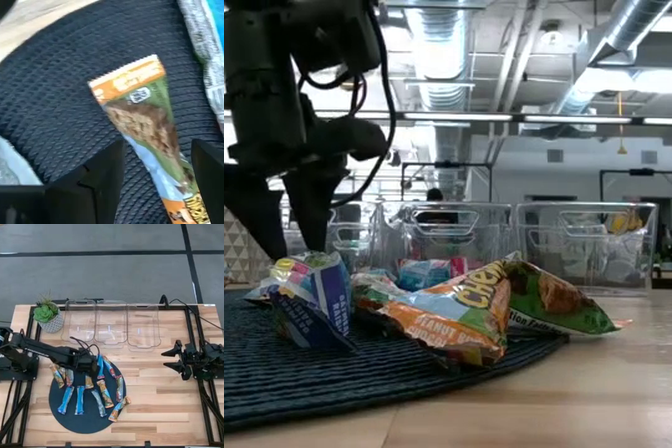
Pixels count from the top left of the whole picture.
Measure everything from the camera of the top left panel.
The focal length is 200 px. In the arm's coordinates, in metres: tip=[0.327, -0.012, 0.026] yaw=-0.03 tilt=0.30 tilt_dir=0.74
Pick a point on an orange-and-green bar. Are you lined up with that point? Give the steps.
Orange-and-green bar: pixel (143, 118)
Spot straight below the gripper: (149, 138)
Gap right in the image ≈ -0.004 m
Gap up in the image ≈ 0.013 m
Image right, in the arm's axes = (cos(yaw), sin(yaw)) = (cos(-0.03), sin(-0.03)) = (1.000, -0.030)
Image up, in the arm's axes = (-sin(yaw), cos(yaw)) = (0.030, 1.000)
Move = gap right × image right + gap up × image up = -0.004 × (1.000, -0.030) + 0.013 × (0.030, 1.000) = (-0.004, 0.013) m
Target = tip + move = (0.327, -0.012) + (-0.004, 0.013) = (0.323, 0.001) m
Length of the move = √((-0.004)² + 0.013²) = 0.014 m
Lined up (within 0.02 m)? 0.014 < 0.02, so yes
